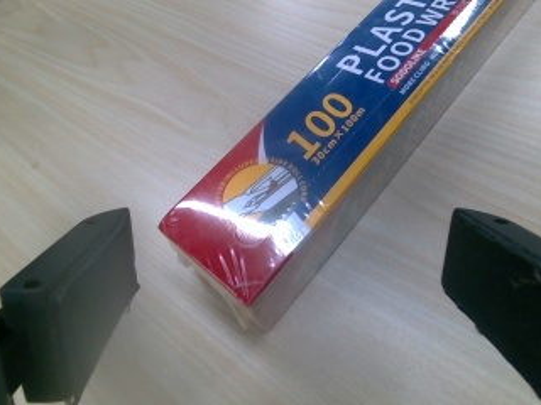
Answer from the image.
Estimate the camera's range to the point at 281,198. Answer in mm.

144 millimeters

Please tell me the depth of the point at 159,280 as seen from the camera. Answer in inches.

7 inches

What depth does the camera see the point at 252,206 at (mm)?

144 millimeters

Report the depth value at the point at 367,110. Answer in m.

0.16 meters

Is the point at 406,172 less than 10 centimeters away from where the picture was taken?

No

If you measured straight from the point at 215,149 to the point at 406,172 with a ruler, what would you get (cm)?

11 centimeters

